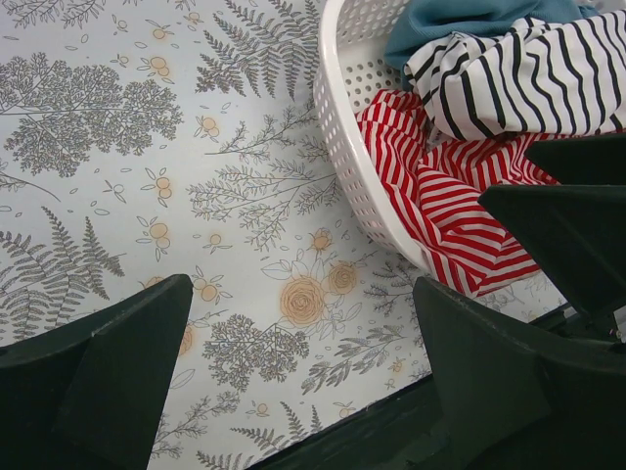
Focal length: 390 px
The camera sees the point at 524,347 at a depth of 8.0 cm.
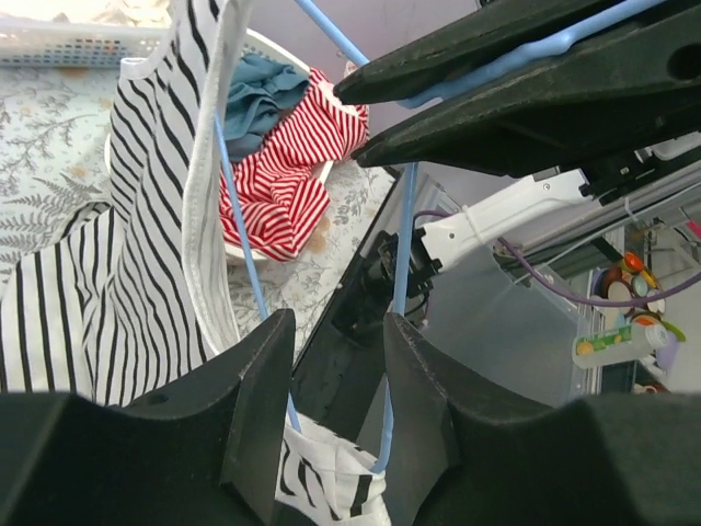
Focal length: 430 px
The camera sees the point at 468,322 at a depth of 75.9 cm.
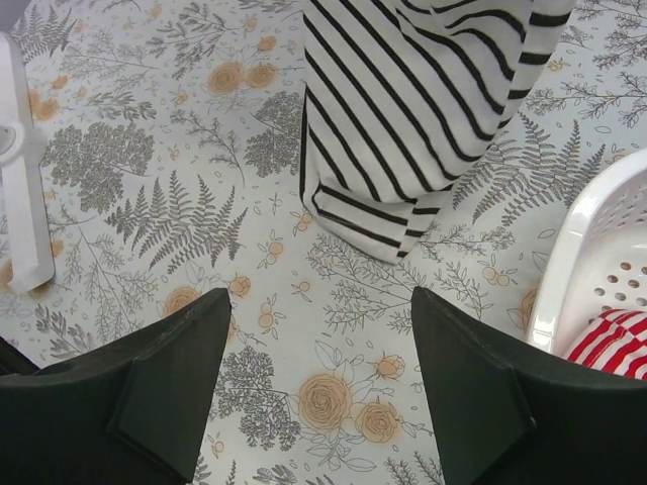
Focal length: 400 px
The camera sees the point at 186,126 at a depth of 40.6 cm.
